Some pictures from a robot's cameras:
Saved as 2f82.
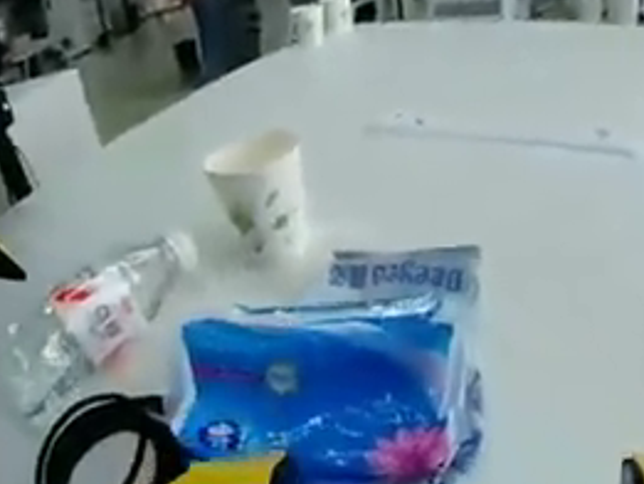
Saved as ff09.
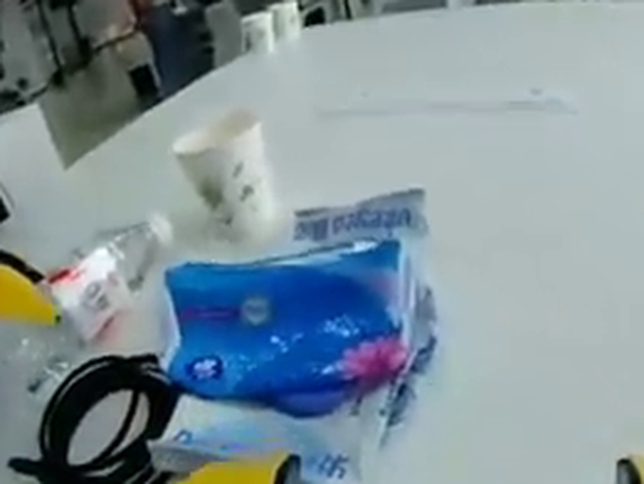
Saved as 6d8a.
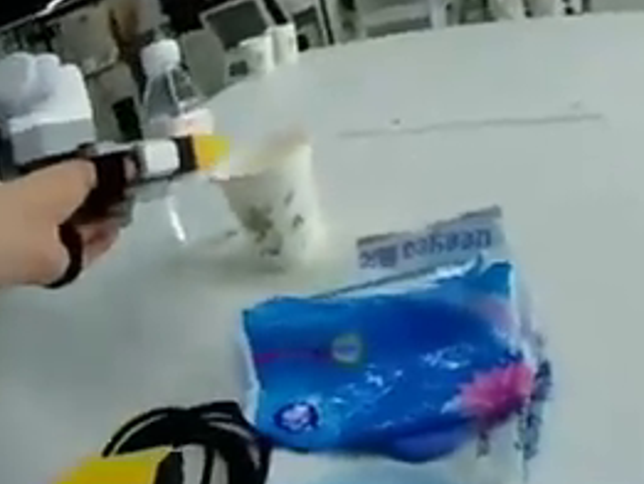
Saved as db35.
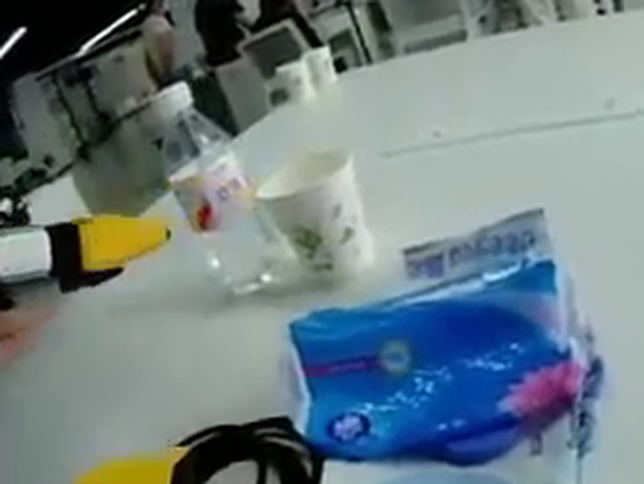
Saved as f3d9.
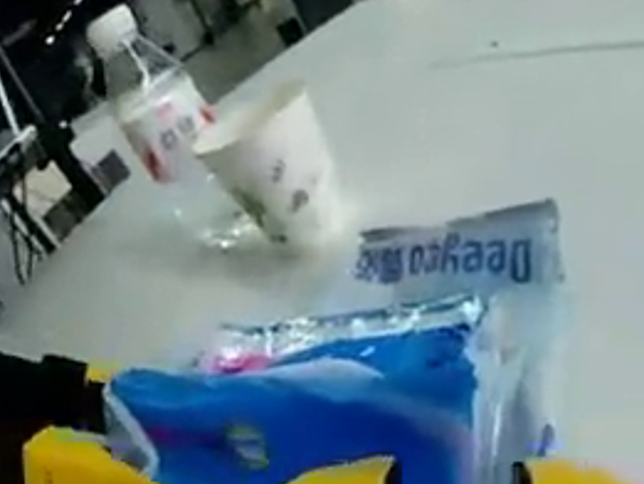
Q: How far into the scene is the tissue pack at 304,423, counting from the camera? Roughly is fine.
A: 15 cm
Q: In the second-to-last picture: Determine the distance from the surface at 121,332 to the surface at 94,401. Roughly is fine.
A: 10 cm
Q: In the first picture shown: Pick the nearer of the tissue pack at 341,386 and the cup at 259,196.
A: The tissue pack
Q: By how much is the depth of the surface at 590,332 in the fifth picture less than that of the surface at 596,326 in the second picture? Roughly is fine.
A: 7 cm
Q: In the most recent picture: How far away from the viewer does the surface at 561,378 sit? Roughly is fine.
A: 14 cm
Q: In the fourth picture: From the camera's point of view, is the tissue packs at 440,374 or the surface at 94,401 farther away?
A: The surface at 94,401
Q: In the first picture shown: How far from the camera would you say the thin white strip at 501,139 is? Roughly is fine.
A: 48 cm
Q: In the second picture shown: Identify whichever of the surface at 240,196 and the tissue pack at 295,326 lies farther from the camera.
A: The surface at 240,196
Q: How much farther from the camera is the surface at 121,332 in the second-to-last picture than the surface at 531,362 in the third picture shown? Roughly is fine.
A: 27 cm
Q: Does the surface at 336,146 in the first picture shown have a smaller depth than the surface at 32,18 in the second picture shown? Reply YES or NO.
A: YES
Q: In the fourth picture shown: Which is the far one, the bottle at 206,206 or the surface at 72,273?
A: The bottle at 206,206
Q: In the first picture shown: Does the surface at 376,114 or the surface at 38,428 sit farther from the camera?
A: The surface at 376,114
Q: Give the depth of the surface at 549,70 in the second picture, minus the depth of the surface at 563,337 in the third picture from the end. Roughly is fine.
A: 31 cm
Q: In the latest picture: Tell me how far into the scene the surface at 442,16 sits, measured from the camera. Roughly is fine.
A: 58 cm
